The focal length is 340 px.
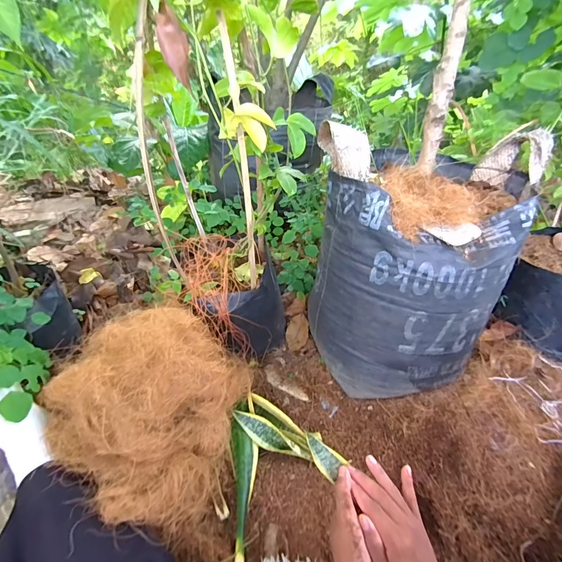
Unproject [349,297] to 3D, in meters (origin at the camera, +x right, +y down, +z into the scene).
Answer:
(0.129, 0.031, 0.638)

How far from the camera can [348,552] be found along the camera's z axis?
394mm

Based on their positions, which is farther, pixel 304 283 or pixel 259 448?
pixel 304 283

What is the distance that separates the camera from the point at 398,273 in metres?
0.559

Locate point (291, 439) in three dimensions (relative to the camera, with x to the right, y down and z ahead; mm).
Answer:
(20, 290, 618)

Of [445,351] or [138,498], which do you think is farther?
[445,351]

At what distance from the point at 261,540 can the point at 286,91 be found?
105.1 centimetres

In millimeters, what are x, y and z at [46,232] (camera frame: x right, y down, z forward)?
(-725, -150, 1048)

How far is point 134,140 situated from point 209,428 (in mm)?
985

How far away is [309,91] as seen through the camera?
1.191 metres

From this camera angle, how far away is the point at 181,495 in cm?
51.3

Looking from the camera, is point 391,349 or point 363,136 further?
point 391,349

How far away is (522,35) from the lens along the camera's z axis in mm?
943

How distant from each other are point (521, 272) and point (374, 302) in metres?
0.380

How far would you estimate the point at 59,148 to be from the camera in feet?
5.604

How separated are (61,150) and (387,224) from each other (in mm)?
1828

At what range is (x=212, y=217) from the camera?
857 millimetres

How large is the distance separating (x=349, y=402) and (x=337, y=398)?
0.026m

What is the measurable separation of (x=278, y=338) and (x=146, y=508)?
42.5 cm

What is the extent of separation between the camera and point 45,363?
0.653 m

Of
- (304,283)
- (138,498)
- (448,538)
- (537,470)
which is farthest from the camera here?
(304,283)

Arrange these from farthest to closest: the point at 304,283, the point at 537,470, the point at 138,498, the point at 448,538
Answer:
1. the point at 304,283
2. the point at 537,470
3. the point at 448,538
4. the point at 138,498

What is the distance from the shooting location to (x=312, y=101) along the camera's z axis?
1205 millimetres
